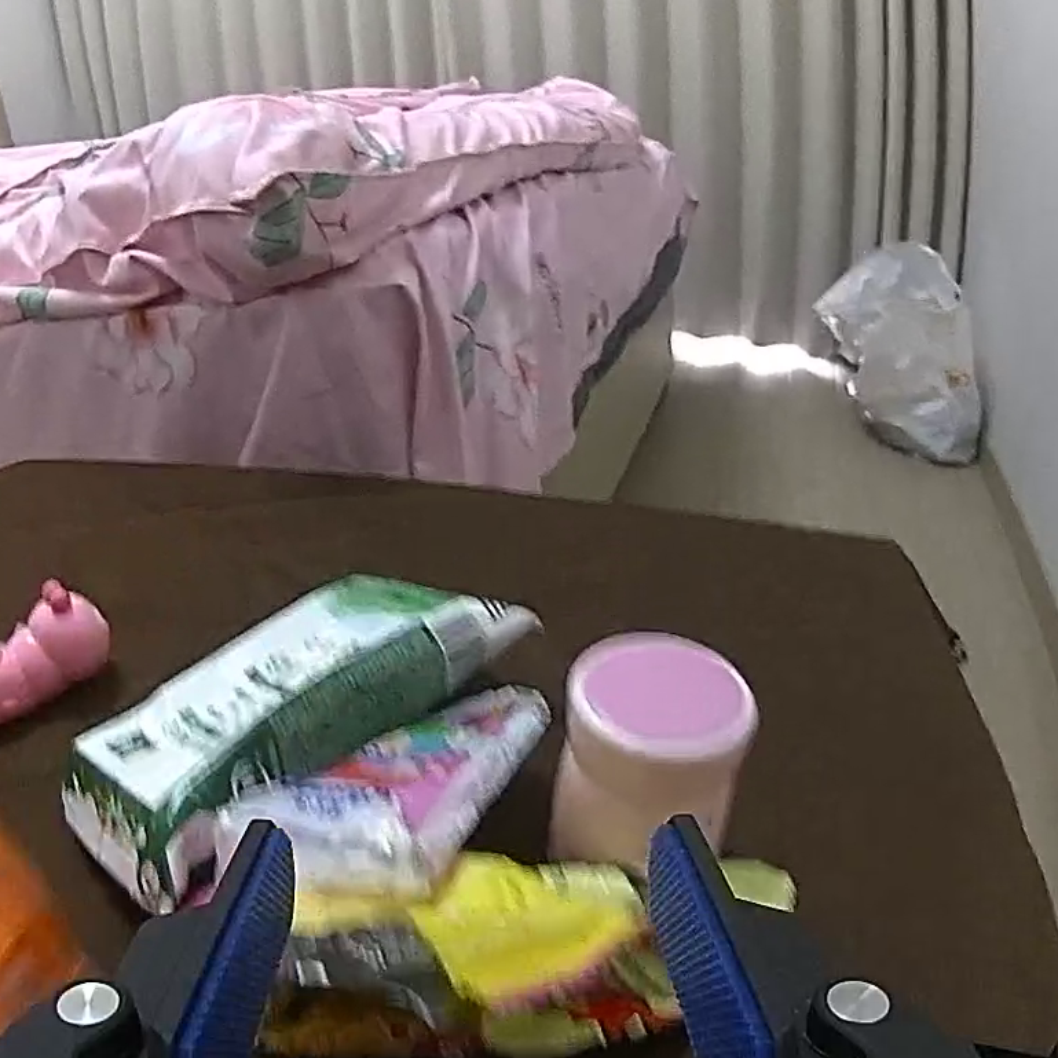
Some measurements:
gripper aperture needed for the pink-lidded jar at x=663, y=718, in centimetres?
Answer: 4.6 cm.
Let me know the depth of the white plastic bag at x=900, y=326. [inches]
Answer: 58.2 in.
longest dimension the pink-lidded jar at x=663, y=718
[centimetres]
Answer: 6.5 cm.
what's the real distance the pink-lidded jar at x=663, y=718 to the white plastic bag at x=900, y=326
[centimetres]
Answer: 163.0 cm.
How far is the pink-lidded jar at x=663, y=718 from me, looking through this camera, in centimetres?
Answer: 21.2 cm.
